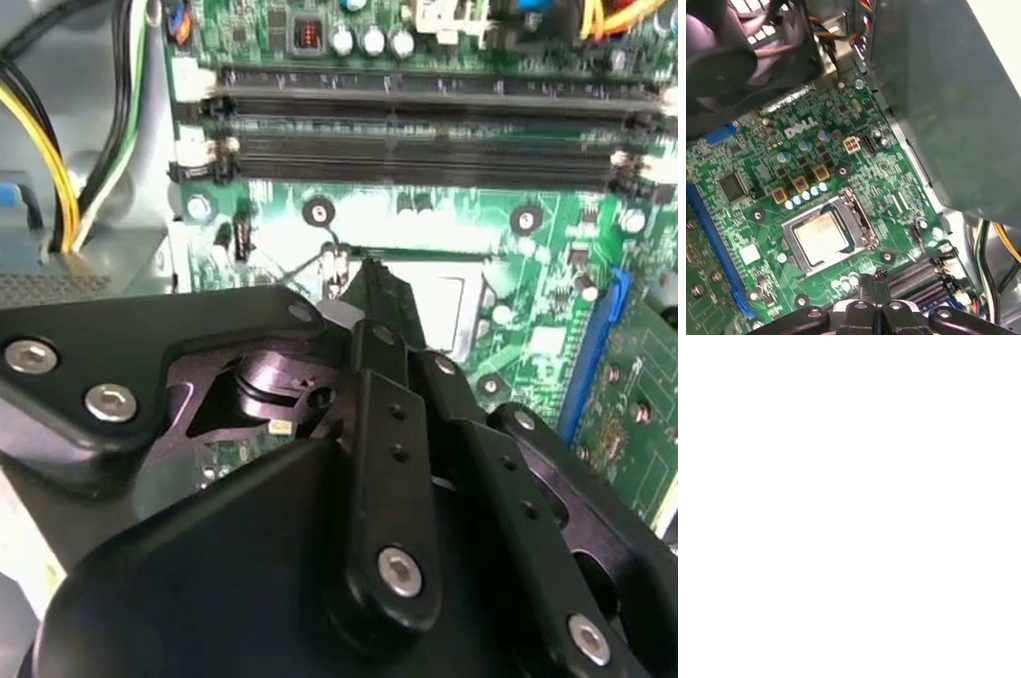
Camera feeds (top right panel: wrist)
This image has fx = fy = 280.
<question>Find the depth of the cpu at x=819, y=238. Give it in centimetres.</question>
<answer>20.9 cm</answer>
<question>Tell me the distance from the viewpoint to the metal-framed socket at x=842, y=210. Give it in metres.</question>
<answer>0.213 m</answer>
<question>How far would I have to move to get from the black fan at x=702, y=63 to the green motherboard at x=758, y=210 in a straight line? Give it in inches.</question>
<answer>5.2 in</answer>
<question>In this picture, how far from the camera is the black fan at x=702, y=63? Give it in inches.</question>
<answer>4.3 in</answer>
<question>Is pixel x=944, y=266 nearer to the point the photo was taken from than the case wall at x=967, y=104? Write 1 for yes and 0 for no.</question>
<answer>0</answer>
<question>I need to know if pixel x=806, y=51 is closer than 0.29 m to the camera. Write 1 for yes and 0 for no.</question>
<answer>1</answer>
